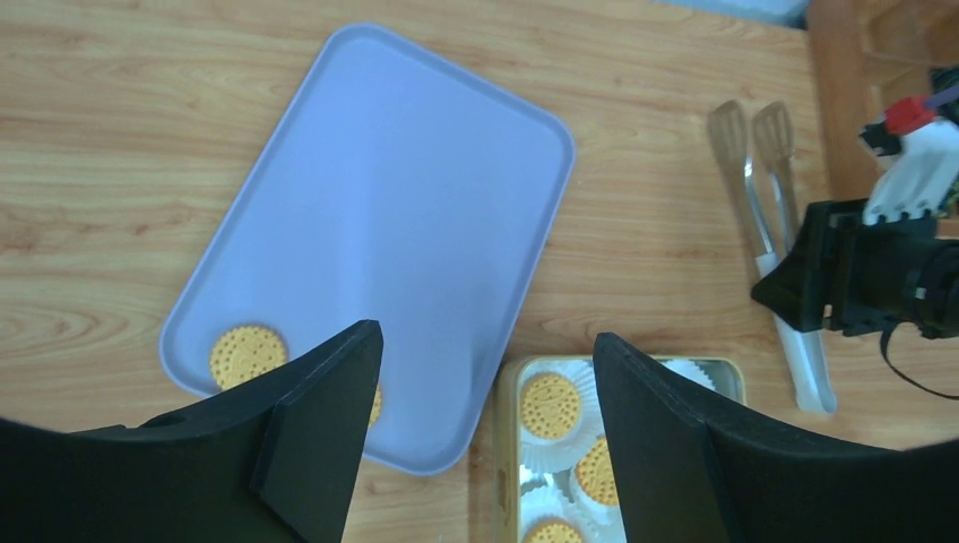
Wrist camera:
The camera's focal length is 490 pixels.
How far forward is the cookie near column 248, row 353, measured from the fingertips along where the gripper points?
3.4 inches
Relative to the hand, does the white paper cup near column 547, row 455 fall on the left or right?
right
Would the hand remain short of the white paper cup near column 547, row 455 following a 4 inches forward move along its axis? Yes or no?
no
Project the fingertip-to-tray near column 388, row 221 vector onto the approach axis: how long is it?
7.5 inches
Estimate the left/right move needed to align the gripper with the cookie near column 248, row 353.
6.4 inches to the left
Which way is the tray near column 388, row 221 from the gripper, left or right?
left
